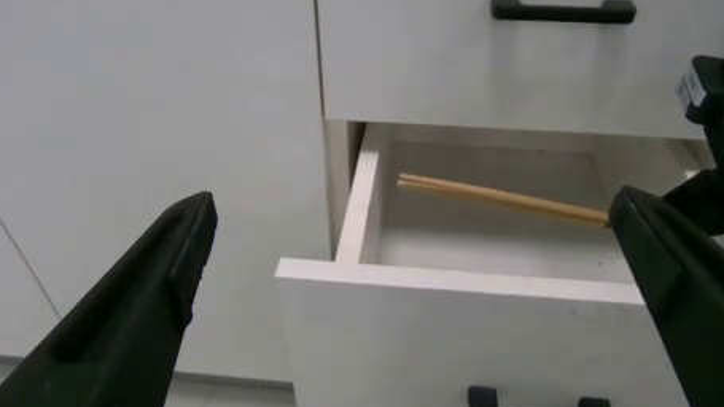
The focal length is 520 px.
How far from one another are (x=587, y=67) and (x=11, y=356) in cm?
85.1

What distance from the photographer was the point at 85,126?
0.510 m

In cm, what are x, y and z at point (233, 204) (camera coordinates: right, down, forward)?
(-13.3, 0.2, 54.3)

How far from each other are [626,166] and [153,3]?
518 millimetres

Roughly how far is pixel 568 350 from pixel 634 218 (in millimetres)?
248

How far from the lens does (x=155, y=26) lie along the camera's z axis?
1.451 feet

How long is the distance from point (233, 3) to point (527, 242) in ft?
1.293

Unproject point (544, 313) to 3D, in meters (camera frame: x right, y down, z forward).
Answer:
(0.116, 0.070, 0.319)

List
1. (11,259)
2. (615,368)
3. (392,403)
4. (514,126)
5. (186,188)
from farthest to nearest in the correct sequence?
(11,259)
(186,188)
(514,126)
(392,403)
(615,368)

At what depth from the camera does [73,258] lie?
62.1 centimetres

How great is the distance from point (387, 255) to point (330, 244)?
6.5 cm

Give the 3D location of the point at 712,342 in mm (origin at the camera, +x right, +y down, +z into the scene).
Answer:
(63, 25, 88)

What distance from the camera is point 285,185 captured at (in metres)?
0.520

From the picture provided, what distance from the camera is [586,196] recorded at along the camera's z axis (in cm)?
65.0

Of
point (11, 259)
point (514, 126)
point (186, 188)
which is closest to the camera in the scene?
point (514, 126)

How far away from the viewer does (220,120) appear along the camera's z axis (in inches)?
19.19

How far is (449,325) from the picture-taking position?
336 mm

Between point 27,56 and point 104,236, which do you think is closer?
point 27,56

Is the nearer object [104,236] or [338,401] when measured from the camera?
[338,401]

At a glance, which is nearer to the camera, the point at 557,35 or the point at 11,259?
the point at 557,35

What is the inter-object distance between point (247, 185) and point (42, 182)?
0.224m

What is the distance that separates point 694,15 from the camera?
389 mm

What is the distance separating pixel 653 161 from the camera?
0.535 metres
